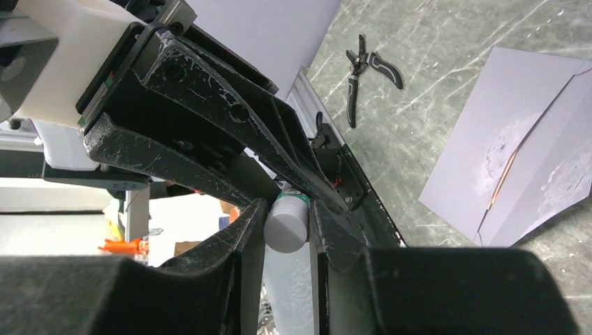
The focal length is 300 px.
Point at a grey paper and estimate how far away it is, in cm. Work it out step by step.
Pixel: (525, 77)
Opposite edges: (438, 214), (541, 53)
Apparent size = √((541 - 438)² + (214 - 53)²) = 191 px
Physical size ≈ 21.8 cm
Distance from the camera = focal length × physical size / apparent size = 300 × 21.8 / 191 = 34.2 cm
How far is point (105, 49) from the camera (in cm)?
12.5
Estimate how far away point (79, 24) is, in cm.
11.4
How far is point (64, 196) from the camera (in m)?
2.914
